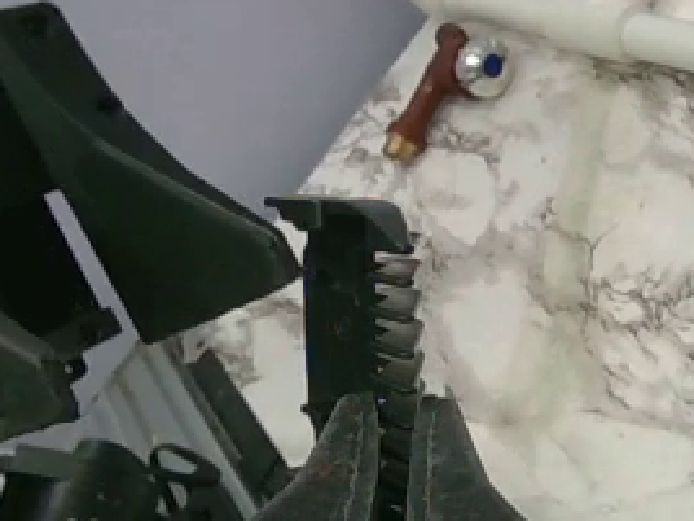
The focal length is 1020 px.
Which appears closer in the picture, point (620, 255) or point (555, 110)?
point (620, 255)

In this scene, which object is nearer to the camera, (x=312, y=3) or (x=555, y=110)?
(x=555, y=110)

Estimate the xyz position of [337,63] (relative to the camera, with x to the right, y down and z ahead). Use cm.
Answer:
(-0.6, -15.6, 81.9)

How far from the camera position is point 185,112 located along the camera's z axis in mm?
786

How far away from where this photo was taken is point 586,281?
1.694 feet

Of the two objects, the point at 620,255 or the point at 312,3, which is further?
the point at 312,3

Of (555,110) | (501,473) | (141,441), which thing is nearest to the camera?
(501,473)

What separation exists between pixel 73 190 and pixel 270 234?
0.071m

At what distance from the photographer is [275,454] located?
2.103 feet

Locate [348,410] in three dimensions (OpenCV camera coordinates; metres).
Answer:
(0.000, 0.020, 0.133)

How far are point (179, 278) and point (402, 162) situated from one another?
17.68 inches

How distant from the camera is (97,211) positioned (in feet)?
0.903

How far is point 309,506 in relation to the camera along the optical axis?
99mm

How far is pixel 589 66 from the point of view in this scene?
0.602m

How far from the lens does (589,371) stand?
485 mm

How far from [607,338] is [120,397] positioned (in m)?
0.460

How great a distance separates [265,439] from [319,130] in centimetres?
28.4

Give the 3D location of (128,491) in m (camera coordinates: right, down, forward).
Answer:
(-0.109, 0.116, 0.522)

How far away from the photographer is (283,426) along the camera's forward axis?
0.647 m

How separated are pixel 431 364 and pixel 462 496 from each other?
478mm

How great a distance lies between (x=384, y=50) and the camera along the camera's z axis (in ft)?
2.721

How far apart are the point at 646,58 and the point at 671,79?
0.019 metres

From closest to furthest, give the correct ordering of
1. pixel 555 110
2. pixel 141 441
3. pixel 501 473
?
pixel 501 473 → pixel 555 110 → pixel 141 441
